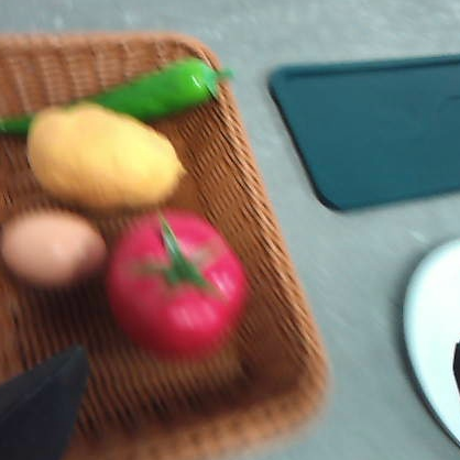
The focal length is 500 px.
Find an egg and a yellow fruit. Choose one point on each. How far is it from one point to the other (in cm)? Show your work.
Egg: at (50, 247), depth ≈ 29.5 cm
Yellow fruit: at (94, 155), depth ≈ 31.0 cm
Difference across the image ≈ 6.0 cm
Depth difference = 31.0 − 29.5 = 1.5 cm
Total distance = √(difference across the image² + depth difference²) = √(6.0² + 1.5²) = 6.2 cm
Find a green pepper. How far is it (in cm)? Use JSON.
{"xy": [187, 81], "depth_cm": 35.0}
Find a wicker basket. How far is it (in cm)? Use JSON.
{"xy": [155, 417], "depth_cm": 29.7}
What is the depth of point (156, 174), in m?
0.327
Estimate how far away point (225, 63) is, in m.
0.476
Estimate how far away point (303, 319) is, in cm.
28.8
